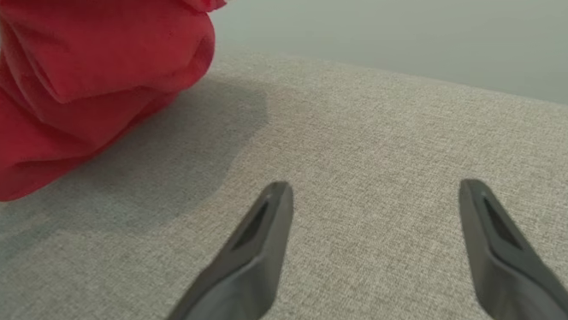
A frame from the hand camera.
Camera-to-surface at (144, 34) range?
19.9 centimetres

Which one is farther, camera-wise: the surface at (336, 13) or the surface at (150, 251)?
the surface at (336, 13)

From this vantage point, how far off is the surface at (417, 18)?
54.0 centimetres

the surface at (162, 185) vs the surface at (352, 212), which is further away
the surface at (162, 185)

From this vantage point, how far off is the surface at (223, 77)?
34.0 centimetres

